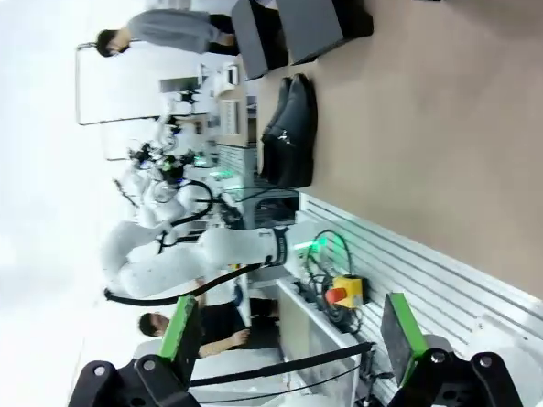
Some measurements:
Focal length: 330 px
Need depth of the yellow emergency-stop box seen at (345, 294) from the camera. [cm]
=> 81.8 cm
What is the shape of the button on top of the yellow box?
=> The button is round.
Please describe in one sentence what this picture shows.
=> The picture, turned on its side, shows a workspace with a row of white robot arms, a pair of black shoes on a tan surface, two people in the background, and black and green gripper fingers at the edge of the view.
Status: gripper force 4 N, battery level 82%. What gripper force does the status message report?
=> 4 N
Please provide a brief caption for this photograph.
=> A sideways view from a gripper in a robotics workspace.
